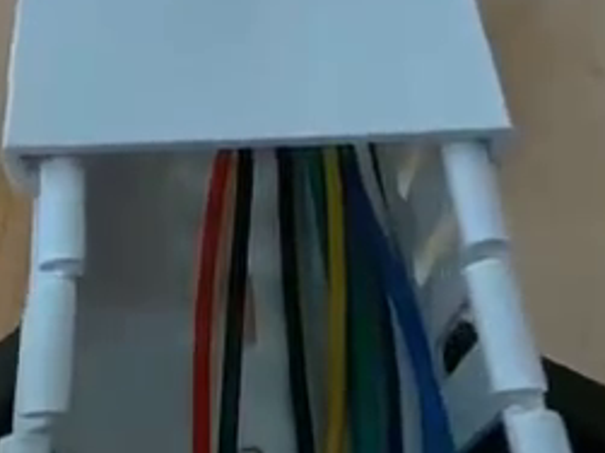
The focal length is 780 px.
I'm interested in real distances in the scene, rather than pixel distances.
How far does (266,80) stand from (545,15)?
115 millimetres

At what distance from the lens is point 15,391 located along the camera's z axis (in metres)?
0.07

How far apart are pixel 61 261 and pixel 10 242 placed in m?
0.07

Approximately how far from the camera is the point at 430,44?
0.09m

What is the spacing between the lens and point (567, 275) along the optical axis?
0.15 metres

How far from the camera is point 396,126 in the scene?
0.283ft

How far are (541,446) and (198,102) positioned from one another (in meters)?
0.05

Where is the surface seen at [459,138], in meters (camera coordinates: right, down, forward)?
(0.017, -0.010, 0.089)

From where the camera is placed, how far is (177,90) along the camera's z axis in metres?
0.08

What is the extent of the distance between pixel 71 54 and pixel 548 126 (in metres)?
0.11

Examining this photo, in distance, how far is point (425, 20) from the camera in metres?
0.09

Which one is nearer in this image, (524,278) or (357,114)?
(357,114)

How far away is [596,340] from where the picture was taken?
14.5cm

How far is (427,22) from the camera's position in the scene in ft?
0.31

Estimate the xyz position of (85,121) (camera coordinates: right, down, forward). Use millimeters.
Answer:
(-23, -11, 81)

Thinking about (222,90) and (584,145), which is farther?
(584,145)
